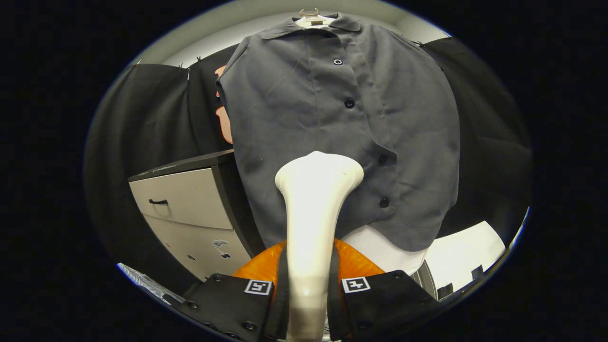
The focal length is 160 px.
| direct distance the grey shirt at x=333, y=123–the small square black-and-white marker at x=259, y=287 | 9.0 inches |
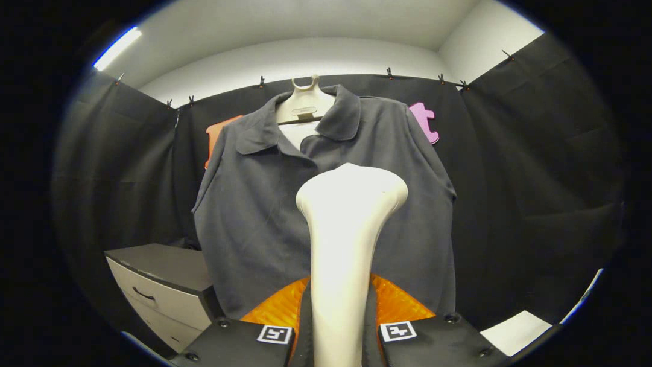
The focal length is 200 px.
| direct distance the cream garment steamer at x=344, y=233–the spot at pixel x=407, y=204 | 7.9 inches |
